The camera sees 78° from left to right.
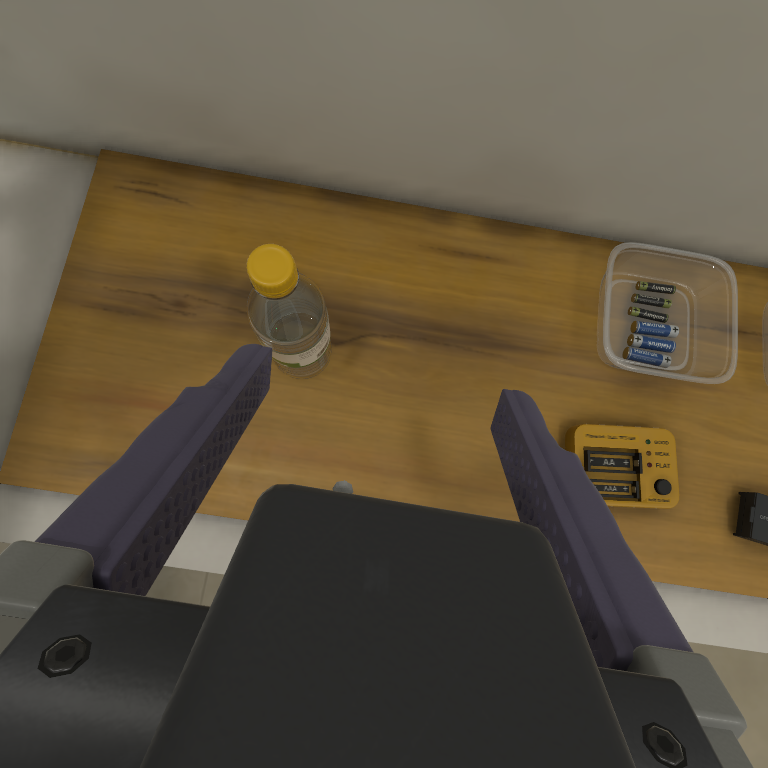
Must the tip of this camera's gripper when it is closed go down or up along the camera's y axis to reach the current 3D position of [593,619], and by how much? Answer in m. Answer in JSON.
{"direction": "down", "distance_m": 0.040}

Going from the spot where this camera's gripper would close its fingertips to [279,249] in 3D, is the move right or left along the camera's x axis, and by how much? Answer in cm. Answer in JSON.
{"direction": "left", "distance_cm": 6.8}

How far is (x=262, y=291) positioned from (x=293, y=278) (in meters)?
0.022

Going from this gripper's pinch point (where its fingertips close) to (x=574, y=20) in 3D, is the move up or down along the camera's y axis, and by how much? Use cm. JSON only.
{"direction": "up", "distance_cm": 25.0}

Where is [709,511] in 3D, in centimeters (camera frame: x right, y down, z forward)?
(35.4, 13.9, 51.4)

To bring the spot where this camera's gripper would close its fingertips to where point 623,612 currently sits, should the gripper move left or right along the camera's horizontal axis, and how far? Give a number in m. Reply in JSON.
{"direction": "right", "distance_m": 0.042}

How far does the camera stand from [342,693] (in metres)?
0.031

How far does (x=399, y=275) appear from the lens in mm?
541

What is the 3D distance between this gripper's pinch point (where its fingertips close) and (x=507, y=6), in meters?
0.311

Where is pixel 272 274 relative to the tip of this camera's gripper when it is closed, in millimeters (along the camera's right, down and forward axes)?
(-72, -72, 135)

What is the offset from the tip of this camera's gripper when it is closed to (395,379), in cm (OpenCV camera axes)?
(1.2, -0.7, 34.9)

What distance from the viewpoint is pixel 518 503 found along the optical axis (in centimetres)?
13.0

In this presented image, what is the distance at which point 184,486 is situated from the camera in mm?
100

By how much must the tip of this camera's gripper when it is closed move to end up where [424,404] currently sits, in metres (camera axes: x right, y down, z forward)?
(0.044, 0.021, 0.346)

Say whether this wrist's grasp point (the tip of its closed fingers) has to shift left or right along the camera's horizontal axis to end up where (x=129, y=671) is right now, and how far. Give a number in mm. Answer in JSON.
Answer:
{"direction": "left", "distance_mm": 28}

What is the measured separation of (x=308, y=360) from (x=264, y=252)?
0.143 meters

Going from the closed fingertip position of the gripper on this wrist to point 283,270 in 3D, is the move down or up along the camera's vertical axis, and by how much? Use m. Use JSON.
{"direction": "up", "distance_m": 0.075}

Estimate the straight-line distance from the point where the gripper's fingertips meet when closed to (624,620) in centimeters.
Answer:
10.4

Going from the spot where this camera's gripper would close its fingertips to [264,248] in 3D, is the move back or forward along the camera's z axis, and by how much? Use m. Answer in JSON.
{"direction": "forward", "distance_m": 0.137}
